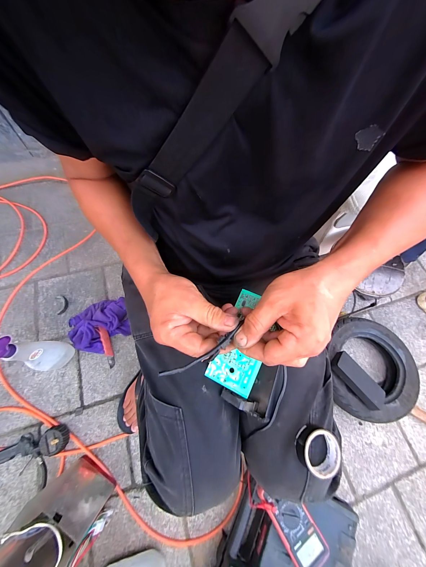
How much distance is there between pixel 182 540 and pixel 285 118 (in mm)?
916

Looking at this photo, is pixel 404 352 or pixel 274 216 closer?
pixel 274 216

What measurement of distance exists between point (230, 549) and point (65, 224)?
1.214 meters

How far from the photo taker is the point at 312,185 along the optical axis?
22.0 cm

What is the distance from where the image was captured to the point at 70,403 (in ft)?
2.141

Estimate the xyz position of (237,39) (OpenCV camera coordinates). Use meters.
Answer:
(0.014, -0.143, 0.120)

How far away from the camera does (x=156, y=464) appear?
10.56 inches

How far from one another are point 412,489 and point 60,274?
1.398 meters

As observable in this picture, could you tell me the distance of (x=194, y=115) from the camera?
0.154 m

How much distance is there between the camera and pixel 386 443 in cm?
66.9

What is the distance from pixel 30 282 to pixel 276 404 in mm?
941

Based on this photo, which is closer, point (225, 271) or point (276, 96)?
point (276, 96)

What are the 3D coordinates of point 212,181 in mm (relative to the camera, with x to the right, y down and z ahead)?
(-1, -103, 207)

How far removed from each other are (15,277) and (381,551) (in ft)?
4.765

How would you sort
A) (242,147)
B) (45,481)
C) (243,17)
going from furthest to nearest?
1. (45,481)
2. (242,147)
3. (243,17)

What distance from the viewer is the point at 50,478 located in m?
0.580

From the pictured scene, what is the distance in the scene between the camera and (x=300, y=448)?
255mm

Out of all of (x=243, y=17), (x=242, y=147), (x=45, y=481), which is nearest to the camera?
(x=243, y=17)

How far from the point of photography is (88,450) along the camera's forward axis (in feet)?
1.979

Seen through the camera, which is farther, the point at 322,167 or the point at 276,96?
the point at 322,167

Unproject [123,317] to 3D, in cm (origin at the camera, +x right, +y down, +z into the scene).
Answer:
(-33.2, 12.5, 75.8)

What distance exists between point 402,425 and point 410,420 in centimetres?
3.4

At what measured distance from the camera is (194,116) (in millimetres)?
155
